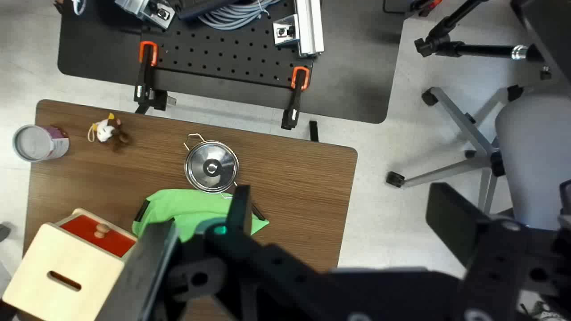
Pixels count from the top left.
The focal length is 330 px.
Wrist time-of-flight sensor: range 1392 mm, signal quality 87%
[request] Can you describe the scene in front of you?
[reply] I'm looking down at a brown wood-grain table with a small metal pot, a green cloth, a can, a small toy figure and a light wooden box on it. Beside it is a dark table with a perforated board, clamps and a coiled cable. A grey office chair and part of a black stand are on the pale floor to the right.
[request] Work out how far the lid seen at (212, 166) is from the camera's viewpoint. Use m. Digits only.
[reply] 0.64
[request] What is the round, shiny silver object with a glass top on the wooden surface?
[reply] It is a small metal pot with a glass lid.
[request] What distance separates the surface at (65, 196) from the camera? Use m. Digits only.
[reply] 0.64
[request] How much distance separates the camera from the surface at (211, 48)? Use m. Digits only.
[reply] 0.59
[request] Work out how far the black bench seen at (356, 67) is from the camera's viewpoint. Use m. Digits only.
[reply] 0.60
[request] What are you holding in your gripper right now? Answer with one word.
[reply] Nothing
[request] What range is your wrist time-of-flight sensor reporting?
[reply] 1392 mm
